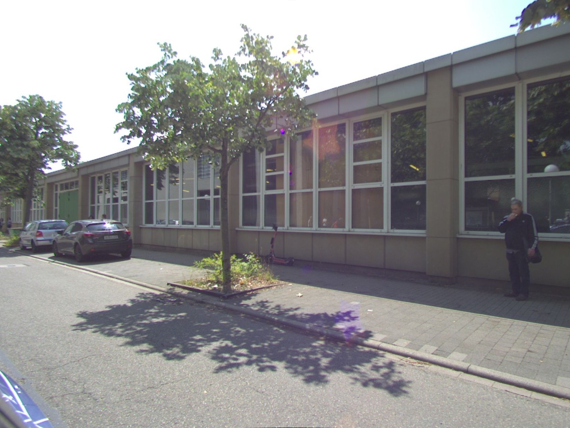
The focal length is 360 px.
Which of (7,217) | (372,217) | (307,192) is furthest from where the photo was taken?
(7,217)

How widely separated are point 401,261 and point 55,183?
27127 millimetres

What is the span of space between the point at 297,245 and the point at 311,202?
4.47 feet

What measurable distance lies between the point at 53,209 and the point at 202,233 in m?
20.8

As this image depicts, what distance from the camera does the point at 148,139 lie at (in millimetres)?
8344

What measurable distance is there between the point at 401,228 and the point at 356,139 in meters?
2.78

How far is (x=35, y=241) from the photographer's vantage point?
53.1 ft

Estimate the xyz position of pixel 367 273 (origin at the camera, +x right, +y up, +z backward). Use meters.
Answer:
(2.18, -1.51, -9.26)

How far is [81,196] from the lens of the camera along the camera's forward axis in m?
23.2

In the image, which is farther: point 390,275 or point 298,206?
point 298,206

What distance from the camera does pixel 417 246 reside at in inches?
327

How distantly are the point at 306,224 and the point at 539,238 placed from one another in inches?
244

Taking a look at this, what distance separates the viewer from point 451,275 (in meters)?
7.44

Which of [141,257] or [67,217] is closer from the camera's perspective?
[141,257]

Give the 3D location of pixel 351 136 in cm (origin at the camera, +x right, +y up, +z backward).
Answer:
(185, 209, -984)

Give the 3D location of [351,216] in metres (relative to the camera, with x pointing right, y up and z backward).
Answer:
(1.84, -0.07, -9.74)

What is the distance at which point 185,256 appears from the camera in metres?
14.5

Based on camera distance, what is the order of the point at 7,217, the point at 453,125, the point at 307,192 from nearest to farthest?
the point at 453,125, the point at 307,192, the point at 7,217

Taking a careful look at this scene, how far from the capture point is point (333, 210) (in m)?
10.3

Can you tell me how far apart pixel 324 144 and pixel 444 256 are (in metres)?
4.78

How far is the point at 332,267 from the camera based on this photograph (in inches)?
395

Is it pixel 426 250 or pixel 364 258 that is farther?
pixel 364 258

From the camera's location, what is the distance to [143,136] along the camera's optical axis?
26.8 ft
